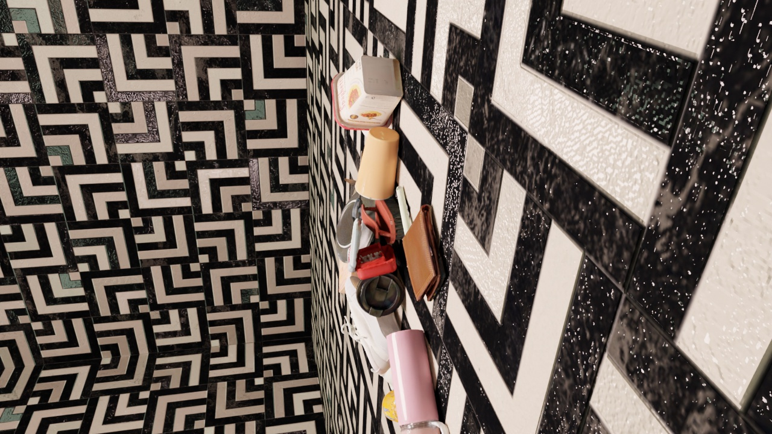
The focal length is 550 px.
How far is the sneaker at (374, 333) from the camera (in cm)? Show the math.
Opposite edges: (350, 276), (385, 377)
True size across the view: about 21.8 cm
Apparent size = sqrt((385 - 350)^2 + (377 - 276)^2) = 107 px
Distance from the camera = focal length * true size / apparent size = 550 * 21.8 / 107 = 112.1 cm
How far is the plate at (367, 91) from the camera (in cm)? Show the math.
Opposite edges: (368, 56), (368, 130)
True size across the view: about 15.8 cm
Apparent size = 130 - 56 = 74 px
Distance from the camera = focal length * true size / apparent size = 550 * 15.8 / 74 = 117.4 cm
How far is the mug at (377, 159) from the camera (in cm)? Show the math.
Opposite edges: (385, 126), (371, 199)
True size across the view: about 14.1 cm
Apparent size = sqrt((385 - 371)^2 + (199 - 126)^2) = 74 px
Distance from the camera = focal length * true size / apparent size = 550 * 14.1 / 74 = 104.8 cm
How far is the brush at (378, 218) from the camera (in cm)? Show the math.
Opposite edges: (380, 200), (388, 243)
True size across the view: about 8.3 cm
Apparent size = sqrt((388 - 380)^2 + (243 - 200)^2) = 44 px
Distance from the camera = focal length * true size / apparent size = 550 * 8.3 / 44 = 103.8 cm
